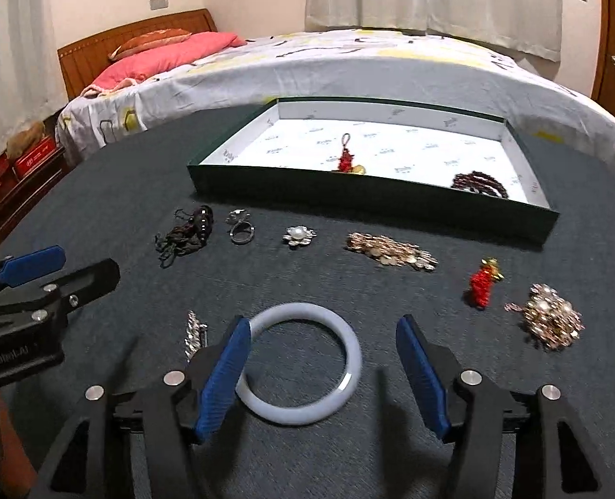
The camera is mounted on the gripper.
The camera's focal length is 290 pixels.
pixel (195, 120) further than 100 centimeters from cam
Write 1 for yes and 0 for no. 0
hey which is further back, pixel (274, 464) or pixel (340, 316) pixel (340, 316)
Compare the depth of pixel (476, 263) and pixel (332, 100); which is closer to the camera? pixel (476, 263)
